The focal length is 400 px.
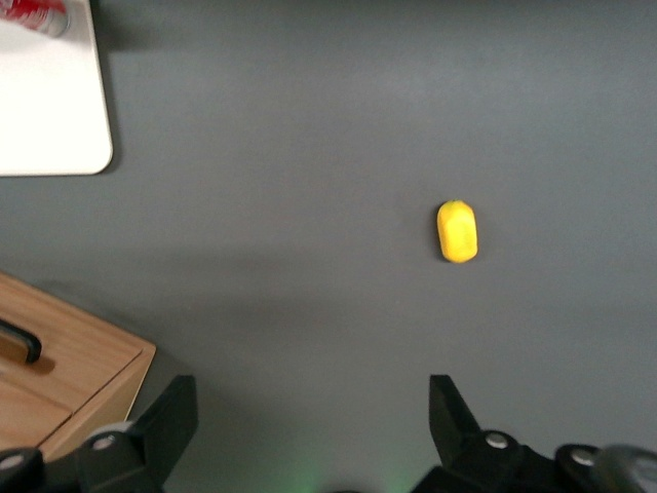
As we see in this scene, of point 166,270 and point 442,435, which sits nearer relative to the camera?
point 442,435

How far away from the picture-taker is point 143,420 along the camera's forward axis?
0.358 ft

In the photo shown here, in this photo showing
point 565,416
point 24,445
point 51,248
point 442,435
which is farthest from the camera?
point 565,416

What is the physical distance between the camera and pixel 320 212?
540mm

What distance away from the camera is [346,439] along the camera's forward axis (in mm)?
629

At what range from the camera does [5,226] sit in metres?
0.561

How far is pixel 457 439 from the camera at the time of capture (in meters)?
0.104

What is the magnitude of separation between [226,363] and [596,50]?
651 mm

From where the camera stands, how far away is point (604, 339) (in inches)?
22.52

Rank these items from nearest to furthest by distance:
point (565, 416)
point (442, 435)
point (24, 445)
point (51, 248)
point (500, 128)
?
point (442, 435) → point (24, 445) → point (500, 128) → point (51, 248) → point (565, 416)

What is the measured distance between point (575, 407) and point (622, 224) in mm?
286

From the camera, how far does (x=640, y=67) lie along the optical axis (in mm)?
481

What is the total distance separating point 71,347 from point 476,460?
1.898ft

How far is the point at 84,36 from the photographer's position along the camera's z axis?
0.493m

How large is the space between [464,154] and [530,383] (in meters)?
0.360

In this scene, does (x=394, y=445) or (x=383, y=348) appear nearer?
(x=383, y=348)

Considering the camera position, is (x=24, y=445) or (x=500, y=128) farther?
(x=500, y=128)

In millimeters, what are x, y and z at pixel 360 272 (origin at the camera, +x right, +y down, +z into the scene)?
(39, 36, 559)

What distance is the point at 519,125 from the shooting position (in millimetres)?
503

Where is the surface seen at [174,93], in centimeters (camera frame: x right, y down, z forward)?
(-20.6, -19.8, 50.8)

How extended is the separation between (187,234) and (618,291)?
2.011ft

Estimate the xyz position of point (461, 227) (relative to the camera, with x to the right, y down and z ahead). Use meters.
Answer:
(0.160, -0.024, 0.494)

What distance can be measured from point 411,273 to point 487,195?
146 millimetres
